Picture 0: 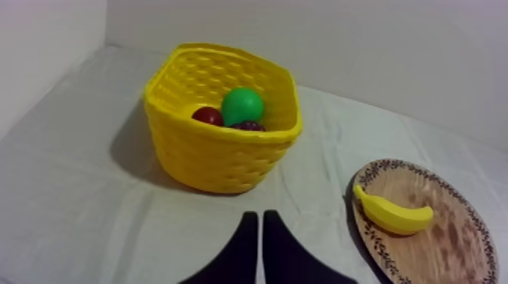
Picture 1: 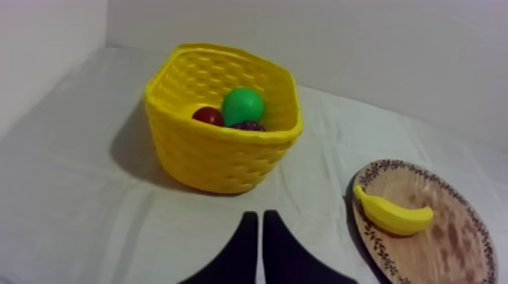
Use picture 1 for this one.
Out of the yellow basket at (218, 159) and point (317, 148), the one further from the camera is point (317, 148).
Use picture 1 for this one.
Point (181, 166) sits 12.6 in from the camera.
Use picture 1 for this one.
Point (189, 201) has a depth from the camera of 13.5 in.
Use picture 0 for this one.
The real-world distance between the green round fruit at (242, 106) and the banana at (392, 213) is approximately 10.3 in.
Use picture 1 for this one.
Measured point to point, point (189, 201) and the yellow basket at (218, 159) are 3.1 in apart.
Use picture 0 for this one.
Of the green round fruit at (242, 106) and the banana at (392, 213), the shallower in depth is the banana.
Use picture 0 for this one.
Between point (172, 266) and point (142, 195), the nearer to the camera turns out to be point (172, 266).
